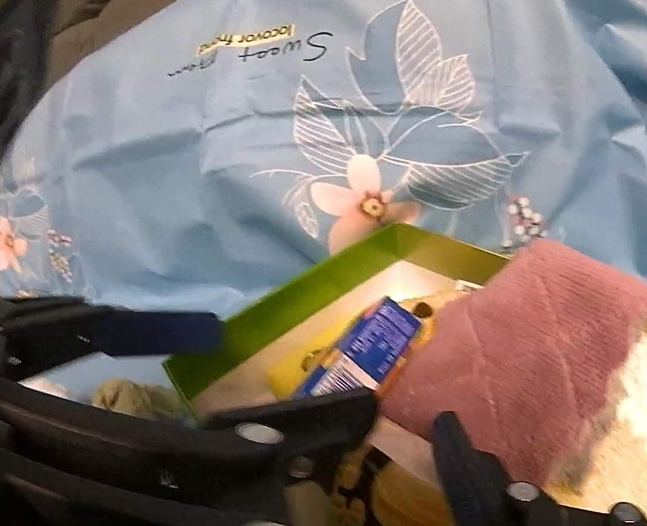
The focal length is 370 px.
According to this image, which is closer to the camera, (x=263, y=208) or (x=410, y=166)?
(x=410, y=166)

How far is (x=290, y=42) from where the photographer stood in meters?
0.29

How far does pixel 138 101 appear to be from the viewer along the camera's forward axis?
13.38 inches

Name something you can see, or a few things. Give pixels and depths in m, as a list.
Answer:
- yellow deer-print pack (385, 521): 0.102 m
- box (263, 314): 0.234 m
- olive plush (130, 393): 0.213 m

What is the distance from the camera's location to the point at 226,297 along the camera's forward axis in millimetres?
384

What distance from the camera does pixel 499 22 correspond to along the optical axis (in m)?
0.22

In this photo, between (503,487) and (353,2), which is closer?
(503,487)

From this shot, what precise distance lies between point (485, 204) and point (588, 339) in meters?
0.19

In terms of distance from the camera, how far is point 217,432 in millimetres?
66

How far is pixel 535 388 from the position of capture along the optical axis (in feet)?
0.37

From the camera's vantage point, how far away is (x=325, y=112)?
0.28 m

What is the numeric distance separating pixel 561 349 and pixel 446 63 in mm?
228

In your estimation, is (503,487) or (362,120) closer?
(503,487)

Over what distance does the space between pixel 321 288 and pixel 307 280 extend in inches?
0.59

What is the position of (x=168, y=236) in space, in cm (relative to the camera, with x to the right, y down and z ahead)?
(-16.2, -3.2, 37.0)

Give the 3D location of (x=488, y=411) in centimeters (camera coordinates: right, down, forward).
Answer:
(6.1, 5.4, 12.1)

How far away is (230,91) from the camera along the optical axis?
0.31 metres

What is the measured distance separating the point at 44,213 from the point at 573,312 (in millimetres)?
616
